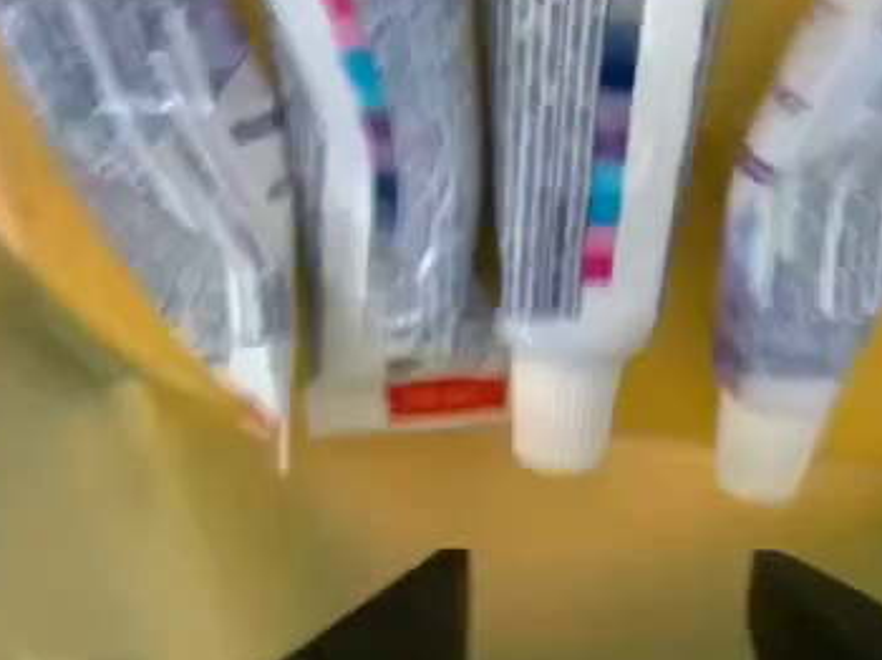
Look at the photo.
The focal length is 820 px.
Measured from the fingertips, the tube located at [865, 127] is 6.4cm away.
